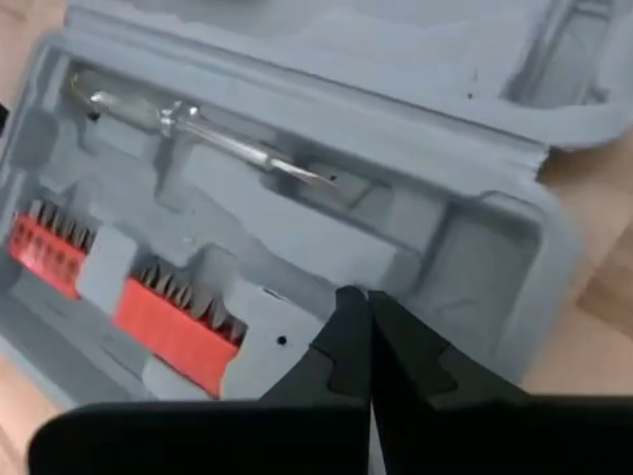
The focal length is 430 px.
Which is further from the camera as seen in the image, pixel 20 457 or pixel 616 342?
pixel 20 457

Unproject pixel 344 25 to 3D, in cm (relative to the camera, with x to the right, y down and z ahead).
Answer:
(0.9, -6.9, 13.9)

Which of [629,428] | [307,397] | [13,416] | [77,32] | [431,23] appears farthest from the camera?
[13,416]

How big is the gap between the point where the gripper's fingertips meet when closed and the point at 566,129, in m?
0.065

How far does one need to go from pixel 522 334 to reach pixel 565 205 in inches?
1.49

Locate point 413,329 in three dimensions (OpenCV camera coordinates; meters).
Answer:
(0.019, 0.018, 0.082)

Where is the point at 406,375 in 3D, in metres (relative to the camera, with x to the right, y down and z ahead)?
(0.014, 0.022, 0.067)

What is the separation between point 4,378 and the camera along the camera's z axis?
215 mm

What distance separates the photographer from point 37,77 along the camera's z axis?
6.68 inches

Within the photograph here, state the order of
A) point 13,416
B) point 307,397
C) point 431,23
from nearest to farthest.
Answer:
point 307,397 < point 431,23 < point 13,416

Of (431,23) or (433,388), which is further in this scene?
(431,23)

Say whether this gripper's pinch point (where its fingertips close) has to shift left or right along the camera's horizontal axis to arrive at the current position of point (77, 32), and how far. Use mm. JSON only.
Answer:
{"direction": "left", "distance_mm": 109}

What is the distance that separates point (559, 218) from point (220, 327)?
0.104 meters

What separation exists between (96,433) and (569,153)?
122 mm

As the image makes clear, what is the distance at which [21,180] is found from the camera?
0.174 m

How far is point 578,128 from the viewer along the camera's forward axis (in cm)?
10.0

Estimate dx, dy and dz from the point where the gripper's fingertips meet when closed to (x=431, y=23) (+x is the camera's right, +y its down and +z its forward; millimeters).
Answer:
(21, -83, 19)

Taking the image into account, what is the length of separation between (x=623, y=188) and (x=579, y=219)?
0.012 m

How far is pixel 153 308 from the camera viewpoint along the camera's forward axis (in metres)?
0.149

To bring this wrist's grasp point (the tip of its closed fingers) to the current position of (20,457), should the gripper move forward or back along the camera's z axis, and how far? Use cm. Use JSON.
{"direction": "forward", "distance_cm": 9.5}

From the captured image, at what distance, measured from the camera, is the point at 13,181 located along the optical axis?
173mm

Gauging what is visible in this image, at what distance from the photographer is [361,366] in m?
0.068

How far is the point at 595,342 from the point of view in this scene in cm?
10.6

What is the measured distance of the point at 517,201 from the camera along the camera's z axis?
102 millimetres

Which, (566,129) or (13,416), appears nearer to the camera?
(566,129)

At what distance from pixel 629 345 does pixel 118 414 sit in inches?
4.59
